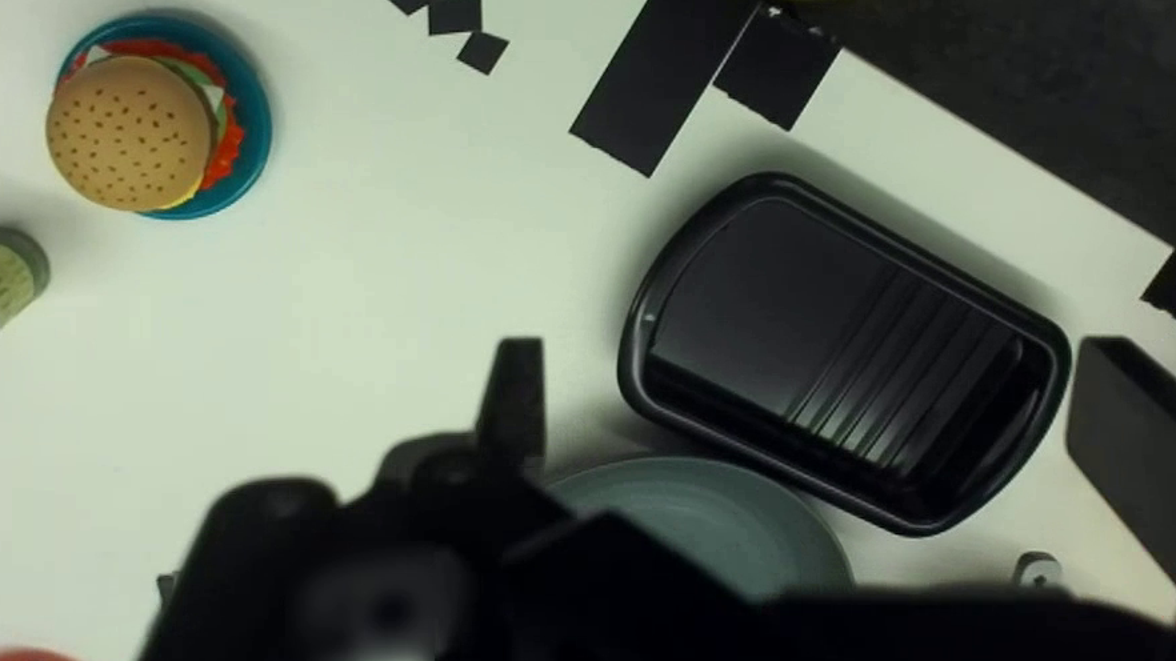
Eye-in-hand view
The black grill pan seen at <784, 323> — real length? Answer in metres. 0.239 metres
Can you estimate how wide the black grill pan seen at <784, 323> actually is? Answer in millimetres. 150 millimetres
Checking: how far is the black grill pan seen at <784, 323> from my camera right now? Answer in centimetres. 54.6 centimetres
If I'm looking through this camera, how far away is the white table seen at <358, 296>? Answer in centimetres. 52.4 centimetres
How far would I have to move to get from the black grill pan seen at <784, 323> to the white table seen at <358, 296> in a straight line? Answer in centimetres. 23.4 centimetres
